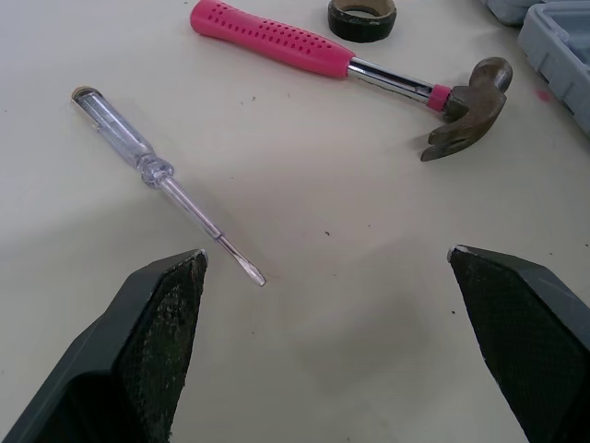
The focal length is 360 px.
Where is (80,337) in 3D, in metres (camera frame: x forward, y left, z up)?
(0.062, 0.036, -0.020)

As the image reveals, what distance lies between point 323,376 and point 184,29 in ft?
0.606

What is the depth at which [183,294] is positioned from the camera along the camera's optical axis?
8.3cm

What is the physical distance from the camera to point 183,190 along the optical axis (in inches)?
5.33

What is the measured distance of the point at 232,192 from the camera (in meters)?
0.137

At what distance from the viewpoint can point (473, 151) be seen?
156 millimetres

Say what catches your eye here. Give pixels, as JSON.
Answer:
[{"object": "clear screwdriver", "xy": [166, 184]}]

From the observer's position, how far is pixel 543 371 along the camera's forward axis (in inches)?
2.50

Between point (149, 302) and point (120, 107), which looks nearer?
point (149, 302)

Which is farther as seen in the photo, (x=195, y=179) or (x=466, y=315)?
(x=195, y=179)

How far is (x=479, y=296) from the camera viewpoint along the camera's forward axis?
87 mm

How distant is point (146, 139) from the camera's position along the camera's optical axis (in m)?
0.146

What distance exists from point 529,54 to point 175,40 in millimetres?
185

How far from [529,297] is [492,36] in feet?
0.642

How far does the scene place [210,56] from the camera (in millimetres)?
182

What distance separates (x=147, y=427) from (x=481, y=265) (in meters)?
0.079

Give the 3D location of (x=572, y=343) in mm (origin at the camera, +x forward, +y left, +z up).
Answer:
(58, -45, -20)
